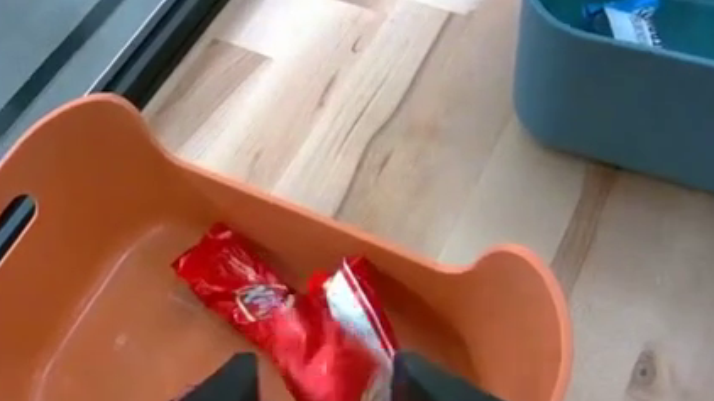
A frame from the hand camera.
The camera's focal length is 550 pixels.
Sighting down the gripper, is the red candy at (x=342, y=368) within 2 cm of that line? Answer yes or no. no
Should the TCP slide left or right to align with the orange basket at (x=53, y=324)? left
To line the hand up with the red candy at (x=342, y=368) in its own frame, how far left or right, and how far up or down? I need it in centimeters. 1.2 to the right and 3.7 down
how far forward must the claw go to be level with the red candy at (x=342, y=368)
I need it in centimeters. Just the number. 7.0
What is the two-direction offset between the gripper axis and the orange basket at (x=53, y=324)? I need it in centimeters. 11.1 to the left and 4.7 down
